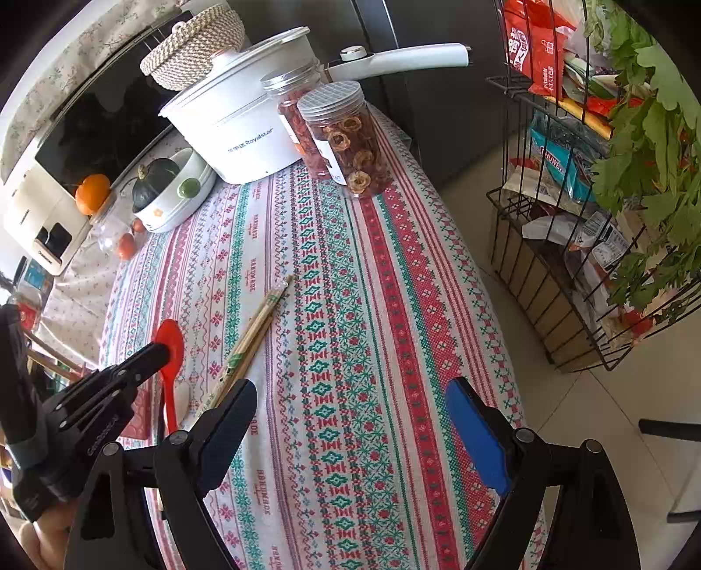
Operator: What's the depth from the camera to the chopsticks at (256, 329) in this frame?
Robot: 0.232 m.
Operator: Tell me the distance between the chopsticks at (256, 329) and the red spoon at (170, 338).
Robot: 0.081 m.
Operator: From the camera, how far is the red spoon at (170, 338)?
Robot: 0.172 m.
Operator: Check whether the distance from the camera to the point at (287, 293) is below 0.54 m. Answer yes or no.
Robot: Yes.
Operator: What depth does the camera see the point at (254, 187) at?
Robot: 0.339 m.
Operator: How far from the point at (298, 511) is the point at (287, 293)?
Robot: 0.191 m.
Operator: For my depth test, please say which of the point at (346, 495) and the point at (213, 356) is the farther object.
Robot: The point at (213, 356).
